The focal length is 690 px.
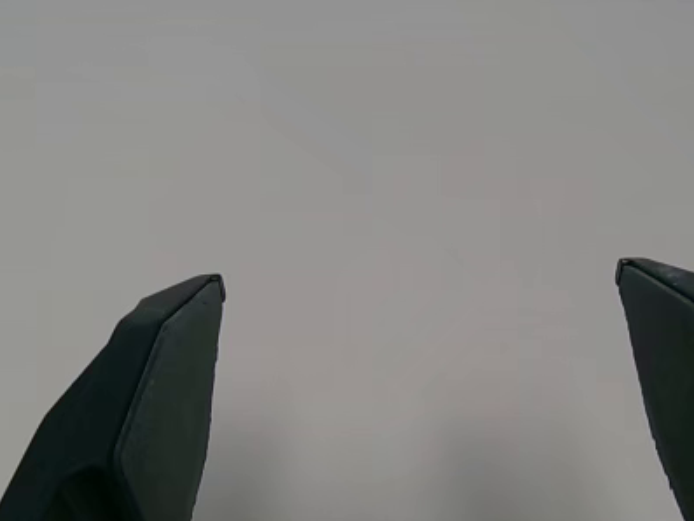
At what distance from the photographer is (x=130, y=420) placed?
0.08 metres

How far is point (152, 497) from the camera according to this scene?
87 millimetres

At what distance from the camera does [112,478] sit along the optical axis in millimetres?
78

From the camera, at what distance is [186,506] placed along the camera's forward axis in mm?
98

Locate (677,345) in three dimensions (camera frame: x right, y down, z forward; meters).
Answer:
(0.048, 0.012, 0.099)

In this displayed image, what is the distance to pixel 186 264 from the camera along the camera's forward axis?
0.22 metres

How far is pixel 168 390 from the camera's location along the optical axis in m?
0.10

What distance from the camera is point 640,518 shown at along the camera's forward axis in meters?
0.17

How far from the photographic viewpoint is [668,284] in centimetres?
10.3

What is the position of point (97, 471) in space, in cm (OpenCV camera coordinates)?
(-2.8, 2.3, 7.7)

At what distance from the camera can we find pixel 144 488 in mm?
84
